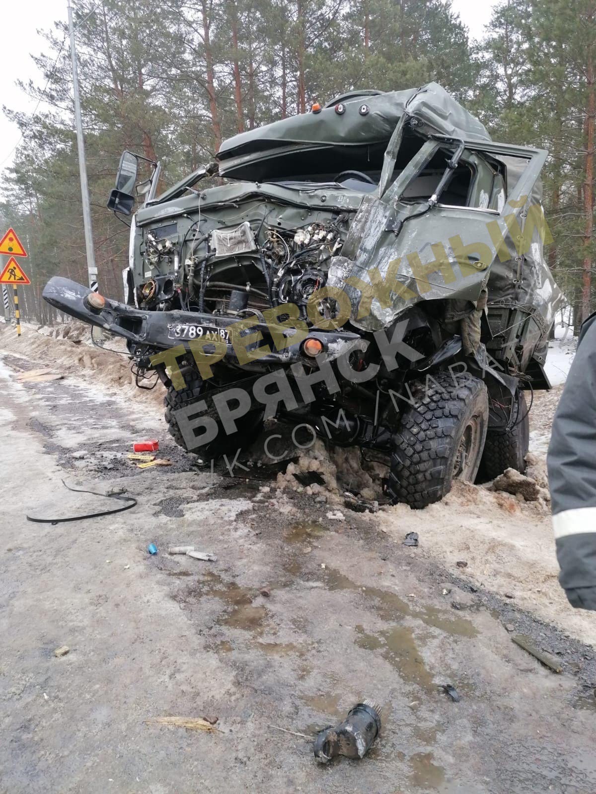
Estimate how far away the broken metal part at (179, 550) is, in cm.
327.9
